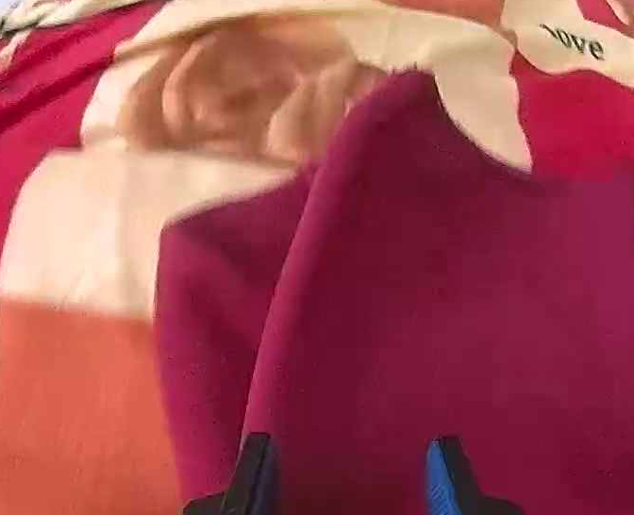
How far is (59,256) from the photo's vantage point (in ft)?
0.659

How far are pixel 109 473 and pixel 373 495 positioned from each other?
0.089 metres

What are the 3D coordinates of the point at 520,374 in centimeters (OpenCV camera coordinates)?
(6.4, 3.6, 17.2)

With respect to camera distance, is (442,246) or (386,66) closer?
(442,246)

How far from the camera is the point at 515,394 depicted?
0.554 feet

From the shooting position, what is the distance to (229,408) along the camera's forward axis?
16.7 centimetres

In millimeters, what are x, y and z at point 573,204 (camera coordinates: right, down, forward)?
(100, -23, 214)

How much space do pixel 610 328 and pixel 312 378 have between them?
0.107 metres

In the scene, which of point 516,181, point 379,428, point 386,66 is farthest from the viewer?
point 386,66

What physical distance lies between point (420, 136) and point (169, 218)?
0.311 ft

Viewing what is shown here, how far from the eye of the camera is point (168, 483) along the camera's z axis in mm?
176

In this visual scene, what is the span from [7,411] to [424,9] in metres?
0.337

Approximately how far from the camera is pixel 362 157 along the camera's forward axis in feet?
0.601

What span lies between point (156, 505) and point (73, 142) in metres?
0.183

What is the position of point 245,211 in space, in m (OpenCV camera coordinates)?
(-0.024, -0.016, 0.195)

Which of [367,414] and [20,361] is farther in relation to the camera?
[20,361]

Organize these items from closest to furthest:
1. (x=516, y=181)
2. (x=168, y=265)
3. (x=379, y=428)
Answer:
(x=379, y=428), (x=168, y=265), (x=516, y=181)

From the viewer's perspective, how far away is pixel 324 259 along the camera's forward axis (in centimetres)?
17.2

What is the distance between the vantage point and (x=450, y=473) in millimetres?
99

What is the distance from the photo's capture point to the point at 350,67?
12.26 inches

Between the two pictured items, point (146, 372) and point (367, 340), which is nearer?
point (367, 340)

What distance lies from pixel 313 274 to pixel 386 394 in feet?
0.133

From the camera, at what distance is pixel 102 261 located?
0.201 metres
